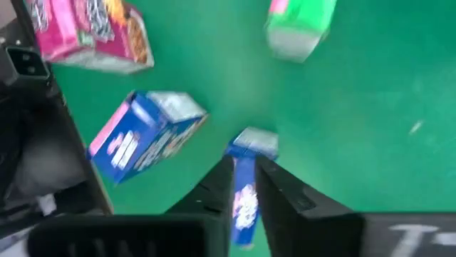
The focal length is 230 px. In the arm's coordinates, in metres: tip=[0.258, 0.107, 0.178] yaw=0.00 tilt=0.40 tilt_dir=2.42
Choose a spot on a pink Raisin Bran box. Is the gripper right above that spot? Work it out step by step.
Pink Raisin Bran box: at (90, 31)
Where the gripper would land: (280, 128)
Gap right in the image ≈ -0.159 m
Gap up in the image ≈ 0.094 m
Image right, in the arm's axes = (cos(yaw), sin(yaw)) = (cos(0.00), sin(0.00)) = (1.000, 0.000)
Image up, in the arm's axes = (-sin(yaw), cos(yaw)) = (0.000, 1.000)
Move = gap right · image right + gap up · image up = -0.159 · (1.000, 0.000) + 0.094 · (0.000, 1.000) = (-0.159, 0.094) m
Target = tip + move = (0.258, 0.107) + (-0.159, 0.094) = (0.099, 0.201) m
Distance to move = √((-0.159)² + 0.094²) = 0.185 m
Lined up (within 0.02 m)? 0.185 ≥ 0.02, so no
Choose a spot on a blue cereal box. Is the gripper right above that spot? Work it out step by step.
Blue cereal box: at (157, 118)
Where the gripper would land: (280, 128)
Gap right in the image ≈ -0.088 m
Gap up in the image ≈ 0.018 m
Image right, in the arm's axes = (cos(yaw), sin(yaw)) = (cos(0.00), sin(0.00)) = (1.000, 0.000)
Image up, in the arm's axes = (-sin(yaw), cos(yaw)) = (0.000, 1.000)
Move = gap right · image right + gap up · image up = -0.088 · (1.000, 0.000) + 0.018 · (0.000, 1.000) = (-0.088, 0.018) m
Target = tip + move = (0.258, 0.107) + (-0.088, 0.018) = (0.170, 0.125) m
Distance to move = √((-0.088)² + 0.018²) = 0.090 m
Lined up (within 0.02 m)? 0.090 ≥ 0.02, so no
